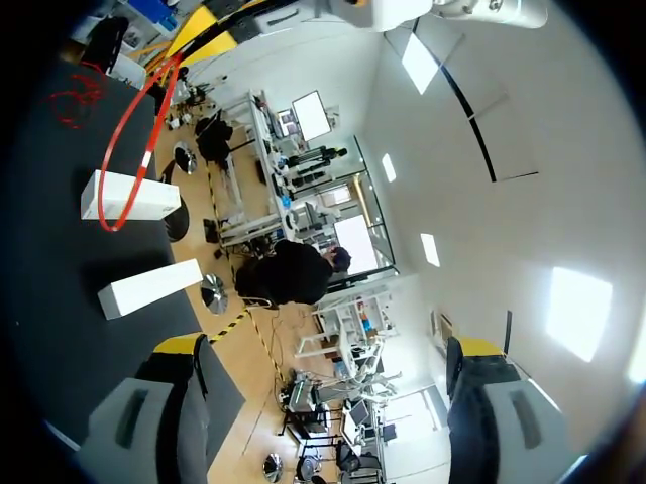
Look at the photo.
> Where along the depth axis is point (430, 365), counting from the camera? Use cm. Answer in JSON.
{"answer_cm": 473}
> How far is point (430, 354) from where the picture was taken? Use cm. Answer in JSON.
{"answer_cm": 452}
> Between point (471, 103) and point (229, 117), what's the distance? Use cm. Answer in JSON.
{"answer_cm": 273}
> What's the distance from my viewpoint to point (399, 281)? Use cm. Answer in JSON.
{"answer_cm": 479}
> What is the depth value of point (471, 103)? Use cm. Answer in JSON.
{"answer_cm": 118}
